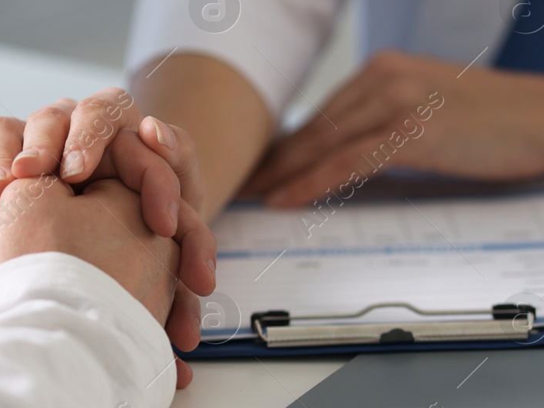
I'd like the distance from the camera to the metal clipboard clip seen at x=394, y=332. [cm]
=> About 69.9 centimeters.
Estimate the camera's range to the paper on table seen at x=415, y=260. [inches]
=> About 30.8 inches.
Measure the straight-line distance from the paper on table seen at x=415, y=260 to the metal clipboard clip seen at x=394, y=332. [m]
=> About 0.091 meters.
